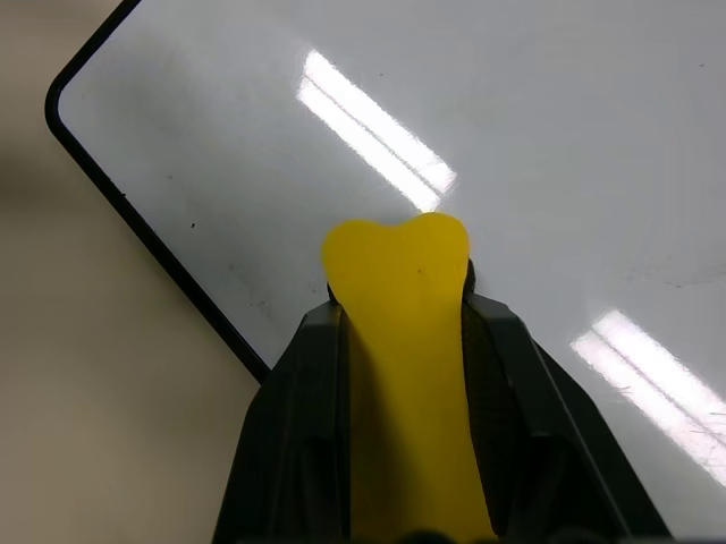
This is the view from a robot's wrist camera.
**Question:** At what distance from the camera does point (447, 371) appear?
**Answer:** 85 mm

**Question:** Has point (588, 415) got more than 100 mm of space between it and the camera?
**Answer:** no

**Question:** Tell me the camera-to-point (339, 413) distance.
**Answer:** 67 mm

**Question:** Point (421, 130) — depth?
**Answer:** 115 mm

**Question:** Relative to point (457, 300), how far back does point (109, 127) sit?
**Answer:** 43 mm

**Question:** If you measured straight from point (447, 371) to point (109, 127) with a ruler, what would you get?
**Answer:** 120 mm

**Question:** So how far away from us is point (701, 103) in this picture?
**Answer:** 103 mm

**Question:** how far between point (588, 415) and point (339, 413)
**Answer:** 36 mm

